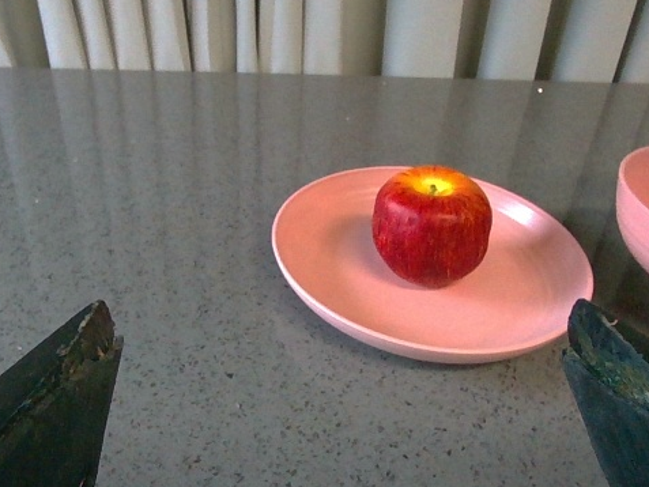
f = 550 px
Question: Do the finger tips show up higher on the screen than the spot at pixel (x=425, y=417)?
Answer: Yes

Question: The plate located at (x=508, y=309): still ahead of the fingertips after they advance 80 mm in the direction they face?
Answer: Yes

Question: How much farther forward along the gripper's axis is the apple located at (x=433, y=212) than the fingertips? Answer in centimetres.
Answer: Approx. 17.8 cm

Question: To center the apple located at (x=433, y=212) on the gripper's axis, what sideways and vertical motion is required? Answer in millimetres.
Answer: Right by 75 mm / down by 90 mm

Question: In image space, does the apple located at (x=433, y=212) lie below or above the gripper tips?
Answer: Above

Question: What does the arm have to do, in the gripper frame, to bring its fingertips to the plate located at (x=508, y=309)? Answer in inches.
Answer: Right by 4.9 in / down by 5.8 in / forward by 6.5 in

